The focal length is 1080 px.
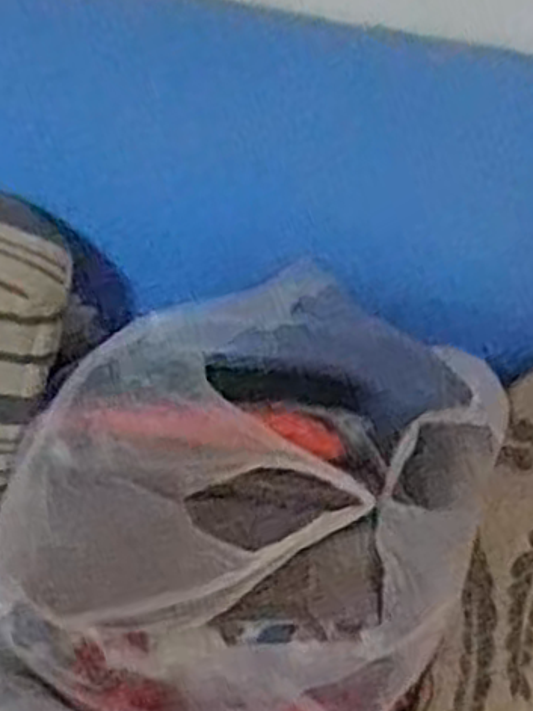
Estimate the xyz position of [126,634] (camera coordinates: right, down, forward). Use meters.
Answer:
(-0.109, 0.216, 0.813)

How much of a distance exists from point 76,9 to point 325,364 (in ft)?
1.055

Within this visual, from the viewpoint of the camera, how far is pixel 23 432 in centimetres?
87.2

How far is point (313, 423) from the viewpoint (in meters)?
0.894

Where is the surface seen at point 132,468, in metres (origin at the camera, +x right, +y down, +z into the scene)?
(-0.109, 0.092, 0.866)

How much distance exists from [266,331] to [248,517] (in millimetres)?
151

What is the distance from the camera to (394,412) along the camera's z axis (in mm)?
889

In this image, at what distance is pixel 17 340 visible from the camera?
2.617ft

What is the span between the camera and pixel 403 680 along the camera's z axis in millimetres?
795

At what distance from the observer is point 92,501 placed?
2.800ft

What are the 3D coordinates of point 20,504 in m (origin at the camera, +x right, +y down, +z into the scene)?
(-0.217, 0.132, 0.937)

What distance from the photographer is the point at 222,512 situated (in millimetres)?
869

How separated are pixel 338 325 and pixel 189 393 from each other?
0.439 ft

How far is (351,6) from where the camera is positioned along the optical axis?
856 mm

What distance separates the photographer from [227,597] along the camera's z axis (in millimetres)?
835
